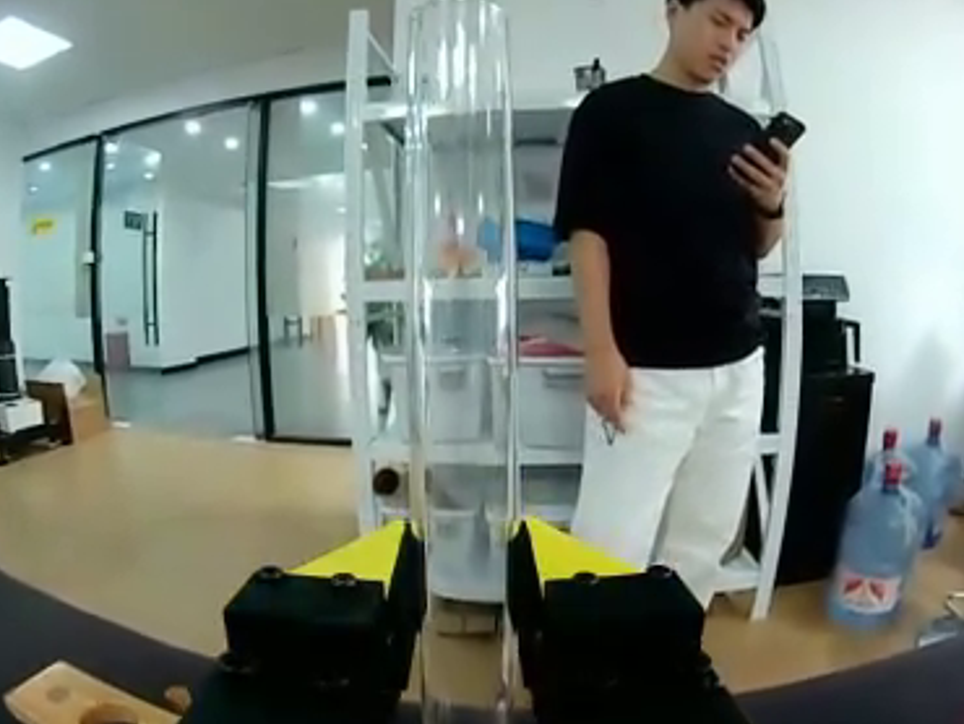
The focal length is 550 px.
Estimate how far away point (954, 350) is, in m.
1.595
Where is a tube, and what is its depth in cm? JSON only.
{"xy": [459, 188], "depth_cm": 10.0}
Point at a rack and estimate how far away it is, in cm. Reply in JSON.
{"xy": [373, 115], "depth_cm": 133.1}
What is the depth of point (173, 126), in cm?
346.6
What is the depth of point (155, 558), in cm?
170.8
